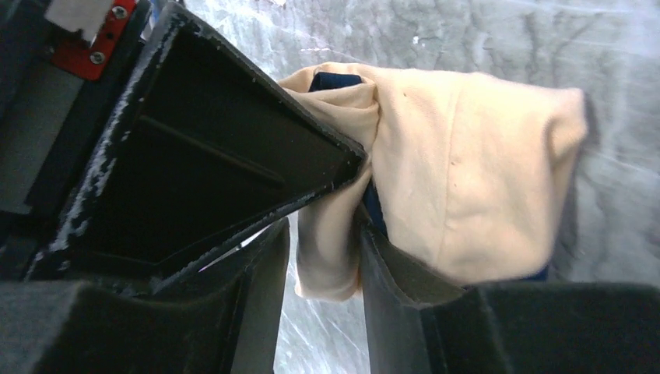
(1) Please tell me the depth of the point at <416, 41> as seen from the camera. Measure in cm. No need to be exact.
Solution: About 11 cm.
(2) Checking: how far is the point at <98, 205> from the point at <265, 125> (cm)? No need to be exact.
Solution: About 4 cm.
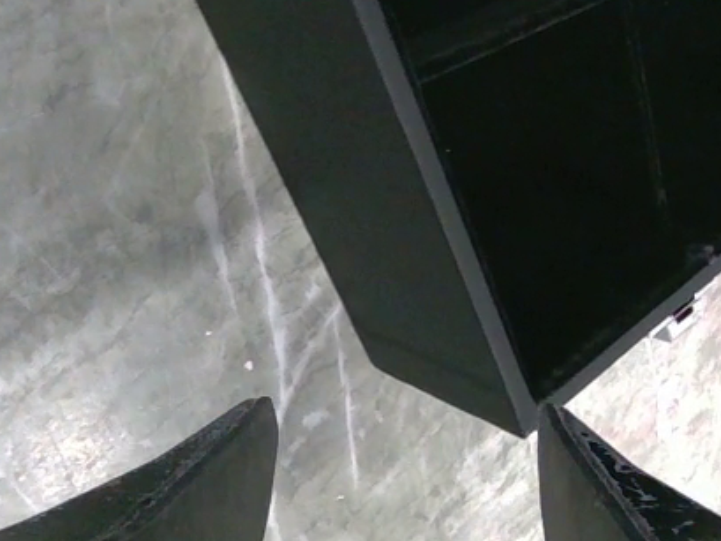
(3) Please tell me the depth of the point at <522, 173> as seen from the camera. Measure in cm. No need to be exact.
Solution: About 24 cm.
(4) Checking: how far is the point at <478, 127> from the point at <706, 210> (cm)? No need to be exact.
Solution: About 7 cm.
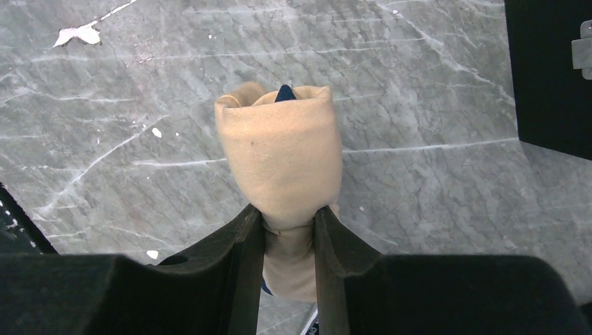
(5) Please tell me the depth of the point at <429, 114> as seen from the camera. Measure in cm. No need to be exact.
Solution: About 23 cm.
(6) Checking: how far is the point at <96, 62> from the point at <360, 156> (cm)? No need to be exact.
Solution: About 21 cm.
